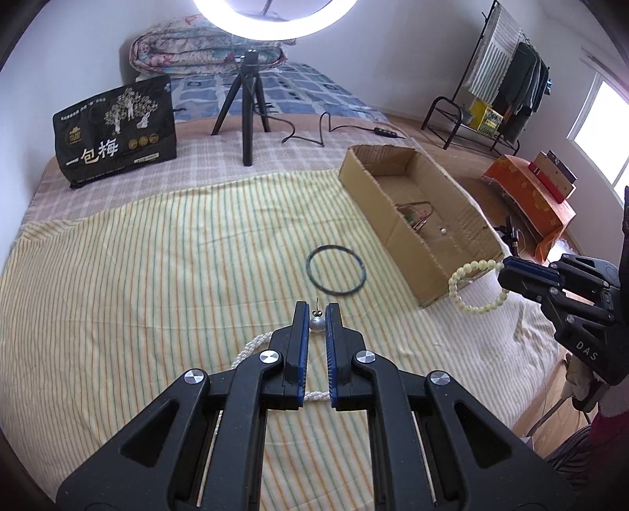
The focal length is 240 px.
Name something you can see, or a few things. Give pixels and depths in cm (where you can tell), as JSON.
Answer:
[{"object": "small silver pearl earring", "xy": [316, 323], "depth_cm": 12.3}, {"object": "cardboard box", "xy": [377, 193], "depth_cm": 29.9}, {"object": "black snack bag", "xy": [114, 130]}, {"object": "ring-light tripod", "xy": [247, 114]}]

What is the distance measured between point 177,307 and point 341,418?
0.189m

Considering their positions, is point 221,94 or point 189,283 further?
point 221,94

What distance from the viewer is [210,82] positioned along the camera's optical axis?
697mm

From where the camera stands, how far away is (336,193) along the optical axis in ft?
1.202

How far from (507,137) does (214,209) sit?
2738 mm

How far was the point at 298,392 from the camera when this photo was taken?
67 mm

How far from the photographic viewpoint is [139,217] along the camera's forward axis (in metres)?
0.259

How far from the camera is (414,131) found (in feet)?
5.511

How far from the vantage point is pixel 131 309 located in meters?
0.189

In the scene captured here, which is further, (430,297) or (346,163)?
(346,163)

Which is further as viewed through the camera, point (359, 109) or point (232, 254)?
point (359, 109)

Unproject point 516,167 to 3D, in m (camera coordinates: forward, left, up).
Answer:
(1.143, -1.353, 0.541)

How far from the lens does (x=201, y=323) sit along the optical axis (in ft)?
0.678

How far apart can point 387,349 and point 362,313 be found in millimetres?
48

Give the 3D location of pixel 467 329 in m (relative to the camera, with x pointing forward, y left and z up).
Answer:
(0.264, -0.202, -0.108)

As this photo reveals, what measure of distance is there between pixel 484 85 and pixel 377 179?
196.9 cm

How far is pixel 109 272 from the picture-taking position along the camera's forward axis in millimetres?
203
